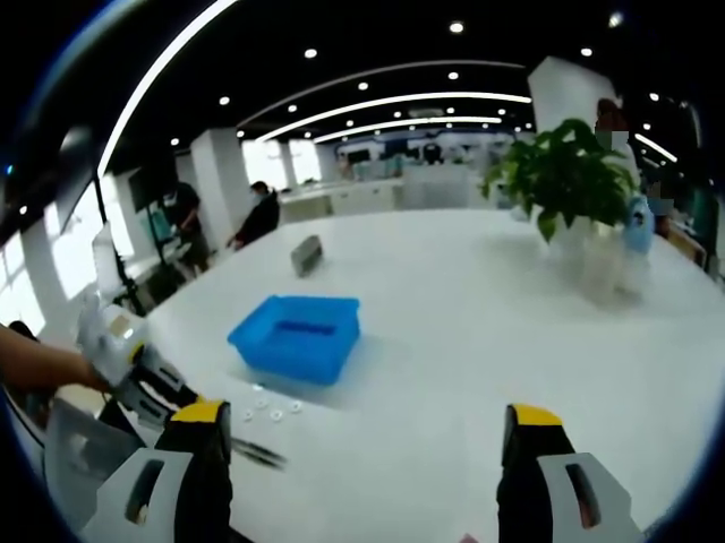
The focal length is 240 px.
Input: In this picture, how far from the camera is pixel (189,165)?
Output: Its depth is about 3.10 meters.
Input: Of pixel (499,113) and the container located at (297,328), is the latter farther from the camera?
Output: No
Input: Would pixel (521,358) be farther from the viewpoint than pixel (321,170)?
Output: No
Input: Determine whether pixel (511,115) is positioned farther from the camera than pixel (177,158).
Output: Yes
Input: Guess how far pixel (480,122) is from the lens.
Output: The depth is 3.75 meters.
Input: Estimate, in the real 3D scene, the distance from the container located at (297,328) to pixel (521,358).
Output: ~0.34 meters
